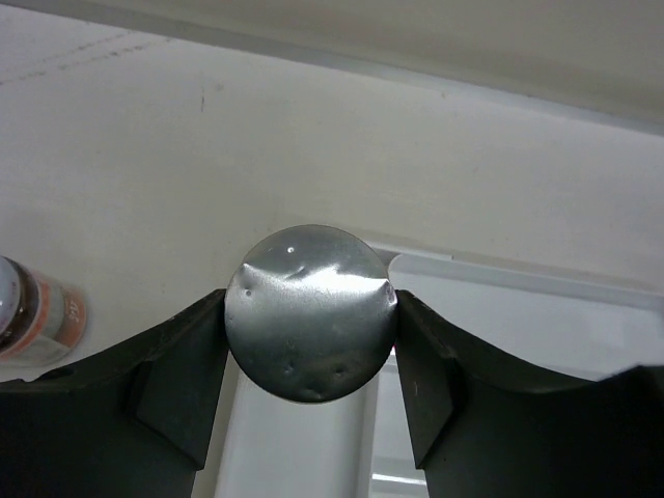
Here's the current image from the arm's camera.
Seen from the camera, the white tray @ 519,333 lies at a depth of 32.6 cm.
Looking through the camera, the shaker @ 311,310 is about 12.3 cm away.
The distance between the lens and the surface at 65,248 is 31.2 cm.
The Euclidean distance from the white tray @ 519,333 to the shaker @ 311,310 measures 26.5 cm.
